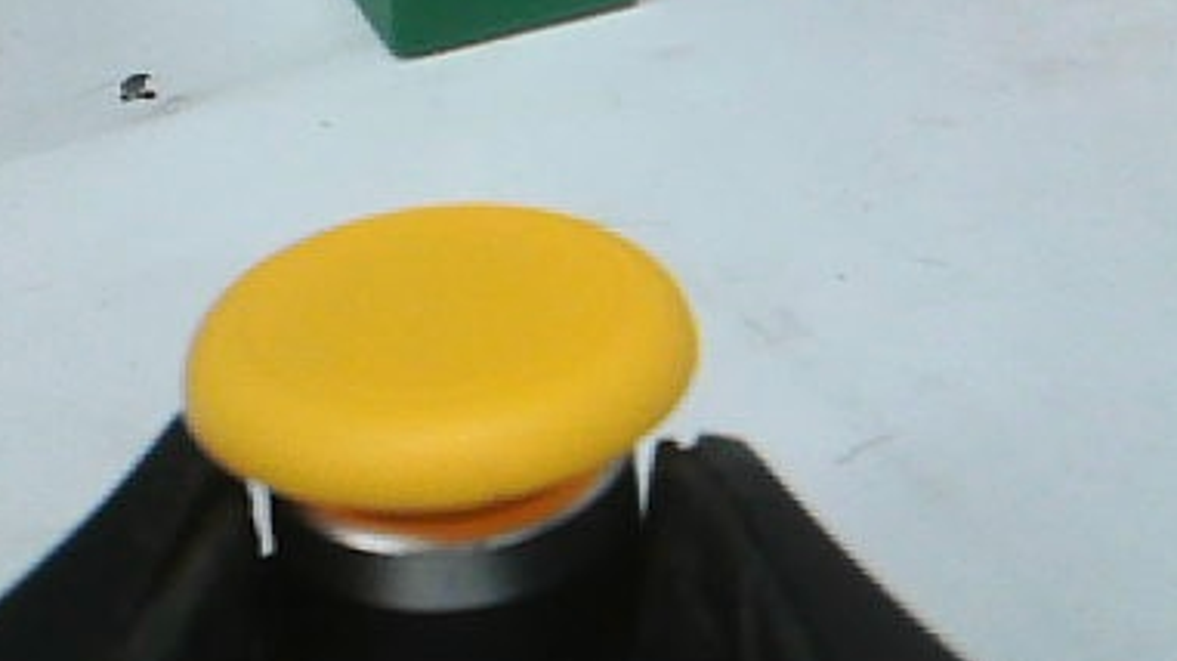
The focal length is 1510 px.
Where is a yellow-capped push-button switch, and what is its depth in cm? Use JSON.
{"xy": [434, 356], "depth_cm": 10.5}
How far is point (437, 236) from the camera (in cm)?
11.9
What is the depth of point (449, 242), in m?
0.119
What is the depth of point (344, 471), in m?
0.099
